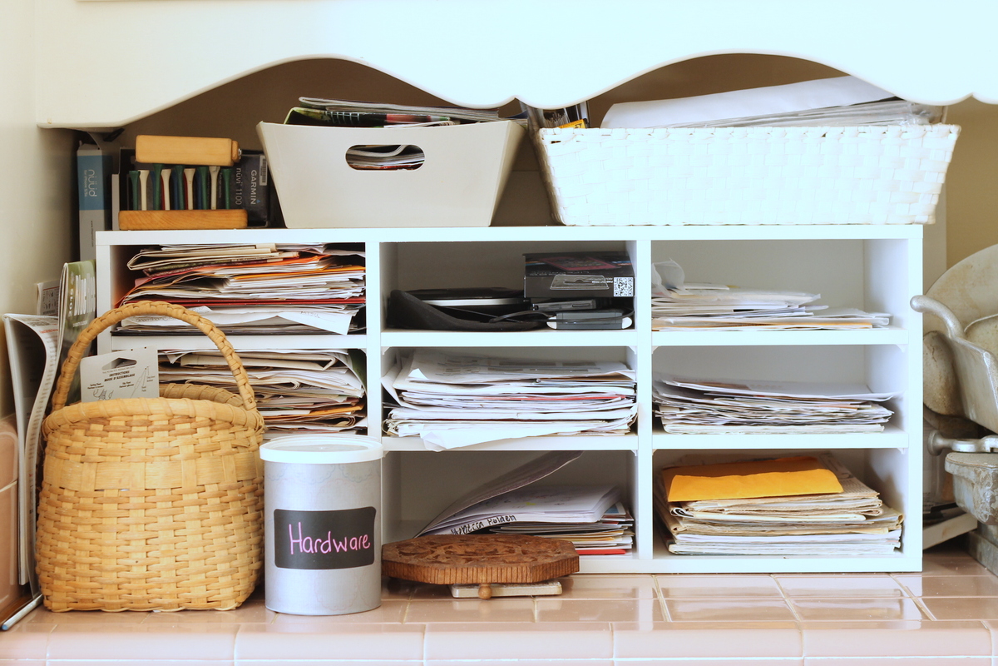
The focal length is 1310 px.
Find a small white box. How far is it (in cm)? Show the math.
Position in the image: (390, 193)
Edge pixels: (274, 176), (508, 173)
Size in the image = sqrt((508 - 274)**2 + (176 - 173)**2) = 234 px
Physical size ~ 22.3 cm
Distance from the camera = focal length * physical size / size in the image = 1310 * 22.3 / 234 = 124.8 cm
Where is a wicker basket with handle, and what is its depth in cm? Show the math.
Position in the image: (150, 490)
Edge pixels: (129, 607), (185, 310)
Size in the image = sqrt((185 - 129)**2 + (607 - 310)**2) = 302 px
Physical size ~ 26.5 cm
Distance from the camera = focal length * physical size / size in the image = 1310 * 26.5 / 302 = 115.0 cm
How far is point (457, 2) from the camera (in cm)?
122.4
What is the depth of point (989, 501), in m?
1.207
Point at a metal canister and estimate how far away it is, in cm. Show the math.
Position in the image: (321, 524)
Edge pixels: (321, 436), (321, 614)
Size in the image = 614 - 436 = 178 px
Physical size ~ 15.6 cm
Distance from the camera = focal length * physical size / size in the image = 1310 * 15.6 / 178 = 114.8 cm
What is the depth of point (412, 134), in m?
1.245
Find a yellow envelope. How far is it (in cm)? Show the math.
Position in the image: (749, 479)
Edge pixels: (665, 484), (833, 475)
Size in the image = sqrt((833 - 665)**2 + (484 - 475)**2) = 168 px
Physical size ~ 16.7 cm
Distance from the camera = focal length * physical size / size in the image = 1310 * 16.7 / 168 = 130.2 cm
